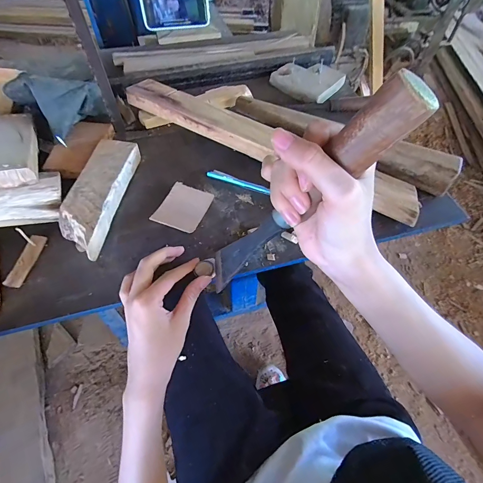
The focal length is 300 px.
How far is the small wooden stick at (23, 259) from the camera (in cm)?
36.4
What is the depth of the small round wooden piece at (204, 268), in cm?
36.0
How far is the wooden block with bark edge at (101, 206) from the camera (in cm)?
40.9
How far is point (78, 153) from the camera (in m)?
0.46
